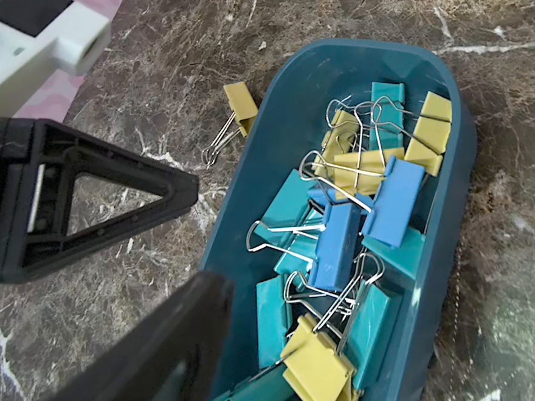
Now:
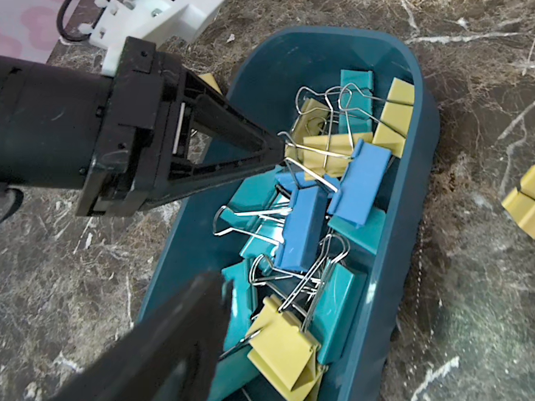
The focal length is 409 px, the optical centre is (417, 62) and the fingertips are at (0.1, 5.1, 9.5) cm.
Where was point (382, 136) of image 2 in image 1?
[415, 152]
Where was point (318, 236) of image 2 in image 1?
[352, 255]
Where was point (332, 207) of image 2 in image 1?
[366, 227]
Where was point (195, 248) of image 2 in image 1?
[230, 261]
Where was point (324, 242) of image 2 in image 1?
[358, 261]
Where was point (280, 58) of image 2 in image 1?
[311, 70]
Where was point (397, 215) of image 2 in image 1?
[436, 238]
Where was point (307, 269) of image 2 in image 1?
[342, 288]
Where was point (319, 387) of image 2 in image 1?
out of view
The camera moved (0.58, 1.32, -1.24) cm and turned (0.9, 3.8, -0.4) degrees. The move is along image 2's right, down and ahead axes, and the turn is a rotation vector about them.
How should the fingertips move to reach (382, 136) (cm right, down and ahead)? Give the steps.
Match in image 1: (415, 152)
Lens distortion: small
Without the rotation = (415, 152) rotated by (-0.9, -3.8, 0.4) degrees = (387, 159)
Parallax in y = 159 - 136 = 23 px
Pixels from centre = 159 - 62 = 97 px
Depth = (focal length * move down - pixels from centre * move ahead) / parallax = (409 * 1.32 - 97 * (-1.24)) / 23 = (539.88 - (-120.28)) / 23 = 660.16 / 23 = 28.7 cm
Right of the camera ≈ -2.5 cm
Down from the camera ≈ 4.8 cm
From the fingertips = (right, down, depth) - fingertips = (-2.5, 4.8, 28.7) - (0.1, 5.1, 9.5) = (-2.6, -0.3, 19.2) cm
Would the fingertips close on that exact spot? no
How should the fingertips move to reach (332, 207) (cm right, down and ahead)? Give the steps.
Match in image 1: (366, 227)
Lens distortion: small
Without the rotation = (366, 227) rotated by (-0.9, -3.8, 0.4) degrees = (337, 236)
Parallax in y = 236 - 207 = 29 px
Pixels from centre = 236 - 62 = 174 px
Depth = (focal length * move down - pixels from centre * move ahead) / parallax = (409 * 1.32 - 174 * (-1.24)) / 29 = (539.88 - (-215.76)) / 29 = 755.64 / 29 = 26.1 cm
Right of the camera ≈ -5.5 cm
Down from the camera ≈ 8.6 cm
From the fingertips = (right, down, depth) - fingertips = (-5.5, 8.6, 26.1) - (0.1, 5.1, 9.5) = (-5.6, 3.5, 16.6) cm
Would the fingertips close on that exact spot? no
